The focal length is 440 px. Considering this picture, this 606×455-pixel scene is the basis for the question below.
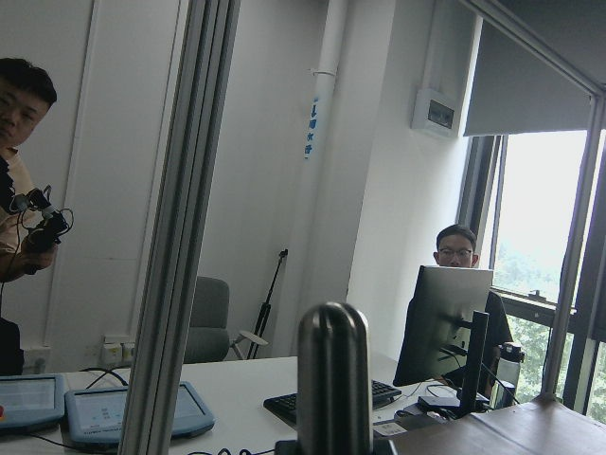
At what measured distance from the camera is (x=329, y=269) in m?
2.63

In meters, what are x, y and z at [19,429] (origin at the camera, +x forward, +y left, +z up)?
(0.883, 0.574, -0.403)

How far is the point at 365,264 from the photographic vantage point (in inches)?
101.90

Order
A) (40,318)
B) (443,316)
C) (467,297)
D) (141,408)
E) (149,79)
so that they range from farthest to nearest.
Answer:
(149,79) > (40,318) > (467,297) > (443,316) > (141,408)

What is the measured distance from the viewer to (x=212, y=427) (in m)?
1.02

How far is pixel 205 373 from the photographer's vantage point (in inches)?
52.57

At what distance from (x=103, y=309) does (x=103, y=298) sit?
0.07 m

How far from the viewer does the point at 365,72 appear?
258.8cm

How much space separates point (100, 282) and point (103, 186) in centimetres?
52.5

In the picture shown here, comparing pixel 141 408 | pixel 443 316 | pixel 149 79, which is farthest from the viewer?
pixel 149 79

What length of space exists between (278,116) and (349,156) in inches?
25.54

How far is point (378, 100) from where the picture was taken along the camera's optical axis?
2.50 meters

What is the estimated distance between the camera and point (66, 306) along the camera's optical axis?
2329mm

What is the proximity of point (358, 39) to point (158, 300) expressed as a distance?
2.47 meters

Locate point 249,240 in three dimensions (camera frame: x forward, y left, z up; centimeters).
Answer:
(294.6, 36.1, -6.8)

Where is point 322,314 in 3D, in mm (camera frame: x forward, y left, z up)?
(128, -5, -24)

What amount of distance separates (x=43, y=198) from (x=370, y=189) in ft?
5.84

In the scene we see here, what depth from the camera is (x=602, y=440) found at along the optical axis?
1067 mm

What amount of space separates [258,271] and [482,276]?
1828 mm

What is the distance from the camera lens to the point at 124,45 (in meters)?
2.34

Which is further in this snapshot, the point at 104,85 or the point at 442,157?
the point at 442,157

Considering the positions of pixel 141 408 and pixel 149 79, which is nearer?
pixel 141 408

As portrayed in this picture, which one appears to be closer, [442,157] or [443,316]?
[443,316]
